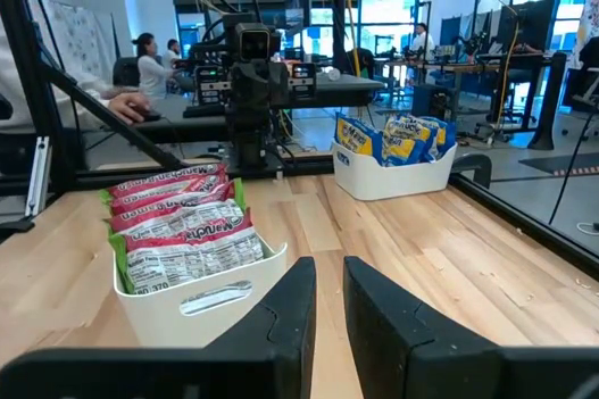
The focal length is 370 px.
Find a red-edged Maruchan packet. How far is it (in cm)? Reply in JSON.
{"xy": [215, 169], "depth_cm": 42.6}
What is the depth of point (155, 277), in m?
0.293
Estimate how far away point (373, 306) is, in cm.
7.6
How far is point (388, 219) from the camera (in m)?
0.551
